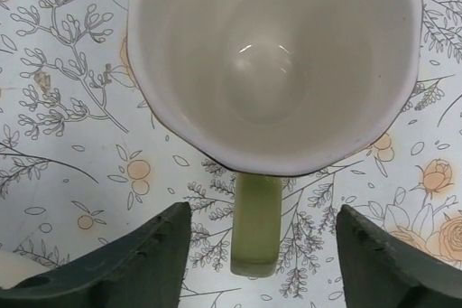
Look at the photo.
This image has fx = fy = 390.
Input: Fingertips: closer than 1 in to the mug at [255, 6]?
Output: No.
